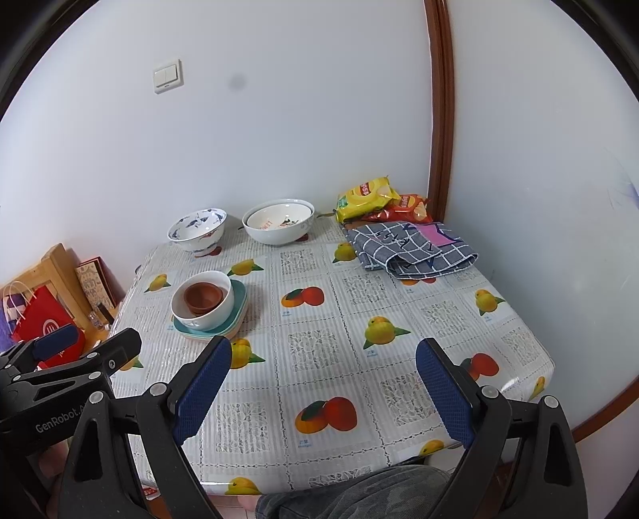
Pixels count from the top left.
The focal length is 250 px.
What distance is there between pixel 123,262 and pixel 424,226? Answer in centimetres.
102.5 centimetres
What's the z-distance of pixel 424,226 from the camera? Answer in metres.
0.587 metres
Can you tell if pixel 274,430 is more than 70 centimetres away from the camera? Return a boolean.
false
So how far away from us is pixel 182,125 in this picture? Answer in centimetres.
52.2 centimetres
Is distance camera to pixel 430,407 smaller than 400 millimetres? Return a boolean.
true
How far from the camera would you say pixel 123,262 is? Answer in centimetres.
70.2 centimetres
